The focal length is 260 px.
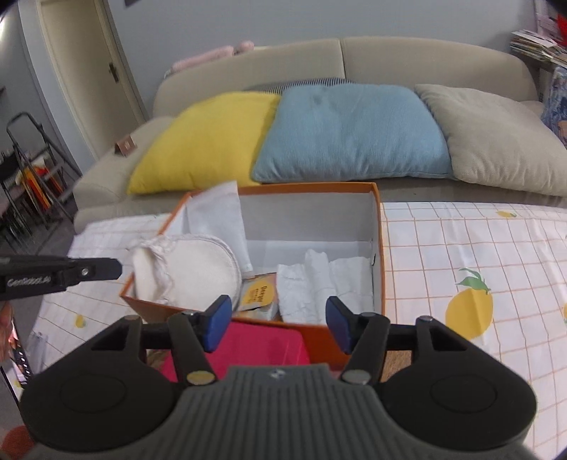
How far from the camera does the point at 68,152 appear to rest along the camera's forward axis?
1670 mm

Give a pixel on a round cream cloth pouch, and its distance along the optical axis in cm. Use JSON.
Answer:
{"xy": [191, 269], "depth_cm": 34.6}

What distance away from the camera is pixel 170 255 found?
0.34 metres

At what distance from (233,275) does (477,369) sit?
347mm

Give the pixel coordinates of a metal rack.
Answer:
(25, 170)

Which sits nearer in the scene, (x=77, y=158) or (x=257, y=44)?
(x=257, y=44)

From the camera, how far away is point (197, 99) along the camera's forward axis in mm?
1104

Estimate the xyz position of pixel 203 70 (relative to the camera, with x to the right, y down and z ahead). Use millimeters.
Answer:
(-369, -816, 1059)

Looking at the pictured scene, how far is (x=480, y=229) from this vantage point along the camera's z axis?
1.190ft

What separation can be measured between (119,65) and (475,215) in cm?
320.5

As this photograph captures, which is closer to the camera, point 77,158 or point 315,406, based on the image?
point 315,406

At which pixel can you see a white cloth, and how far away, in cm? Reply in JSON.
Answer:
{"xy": [216, 212], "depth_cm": 38.6}

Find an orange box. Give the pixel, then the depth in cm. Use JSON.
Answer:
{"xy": [377, 219], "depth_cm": 29.7}

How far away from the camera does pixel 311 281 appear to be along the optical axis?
322mm

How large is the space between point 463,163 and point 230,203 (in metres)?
0.43

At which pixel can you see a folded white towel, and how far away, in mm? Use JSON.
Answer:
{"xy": [319, 283], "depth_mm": 312}

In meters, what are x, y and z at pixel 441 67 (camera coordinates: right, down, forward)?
(0.669, -0.712, 0.775)

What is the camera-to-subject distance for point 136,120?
8.149ft

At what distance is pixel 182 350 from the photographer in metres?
0.07

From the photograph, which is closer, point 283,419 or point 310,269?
point 283,419

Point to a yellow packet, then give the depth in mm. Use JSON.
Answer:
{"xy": [259, 294], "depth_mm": 336}

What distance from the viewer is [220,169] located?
0.55 meters

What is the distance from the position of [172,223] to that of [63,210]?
6.661 feet
